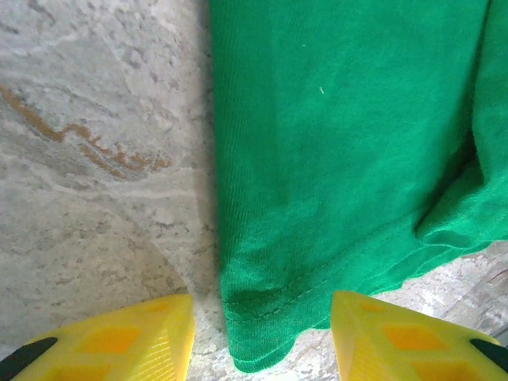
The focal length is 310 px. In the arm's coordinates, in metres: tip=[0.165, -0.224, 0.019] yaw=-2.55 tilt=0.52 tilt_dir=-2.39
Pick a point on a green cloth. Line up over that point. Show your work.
Green cloth: at (362, 110)
Where the gripper would land: (260, 306)
Offset right in the image ≈ 0.035 m
Offset up in the image ≈ 0.055 m
Image right, in the arm's axes = (cos(yaw), sin(yaw)) = (cos(-2.55), sin(-2.55)) = (-0.830, -0.558)
Image up, in the arm's axes = (-sin(yaw), cos(yaw)) = (0.558, -0.830)
Move = offset right × image right + offset up × image up = 0.035 × (-0.830, -0.558) + 0.055 × (0.558, -0.830) = (0.002, -0.065) m
Goal = tip + move = (0.165, -0.224) + (0.002, -0.065) = (0.167, -0.289) m
Length of the move = √(0.002² + (-0.065)²) = 0.065 m
Lined up already (within 0.02 m)? 0.065 ≥ 0.02, so no
